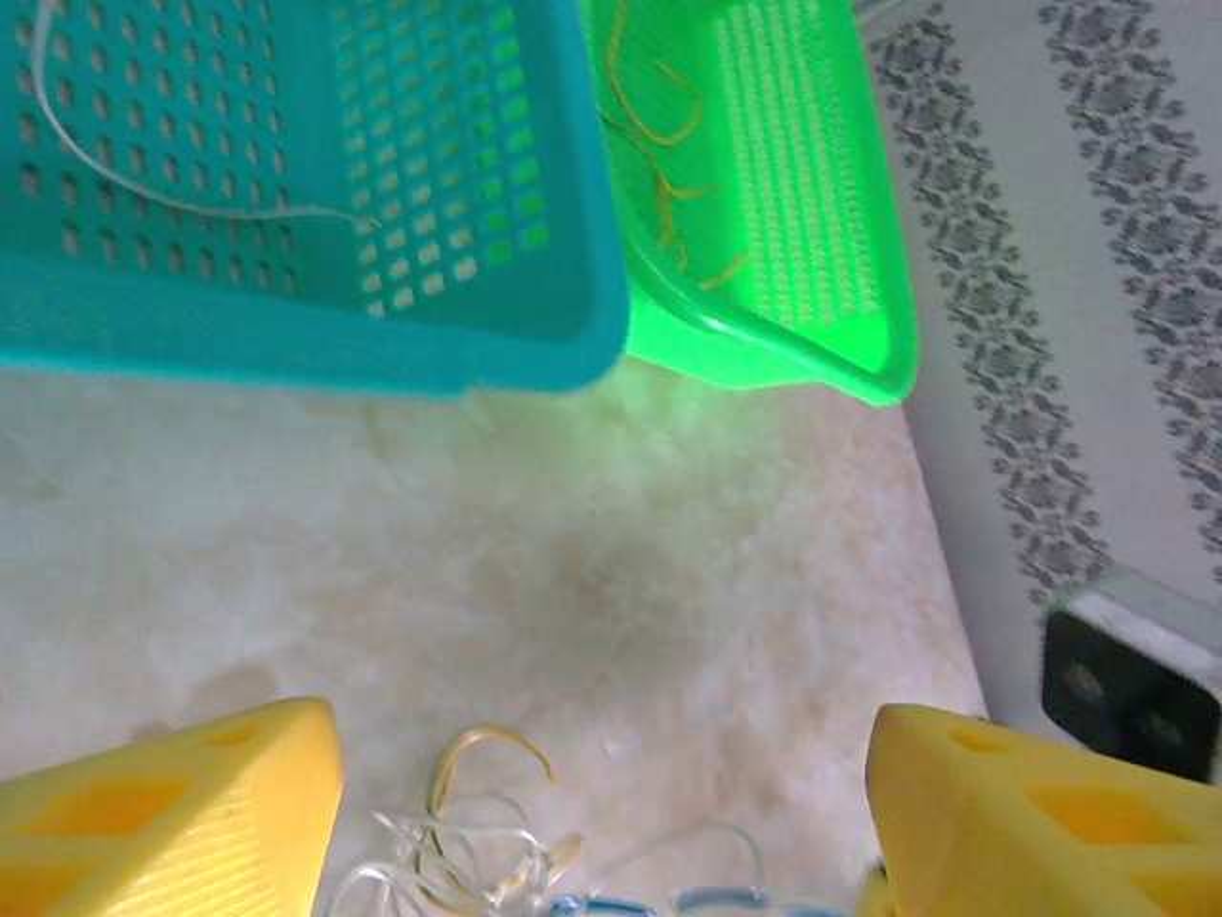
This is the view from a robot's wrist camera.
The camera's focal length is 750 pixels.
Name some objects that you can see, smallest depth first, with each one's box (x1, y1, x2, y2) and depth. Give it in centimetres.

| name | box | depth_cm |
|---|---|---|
| black and white device | [1043, 567, 1222, 785] | 16.5 |
| white string | [31, 0, 380, 227] | 20.9 |
| teal plastic basket | [0, 0, 628, 395] | 23.5 |
| white string | [328, 793, 552, 917] | 23.5 |
| yellow string | [412, 726, 584, 915] | 28.4 |
| white string | [588, 820, 766, 898] | 32.7 |
| green plastic basket | [582, 0, 918, 405] | 47.2 |

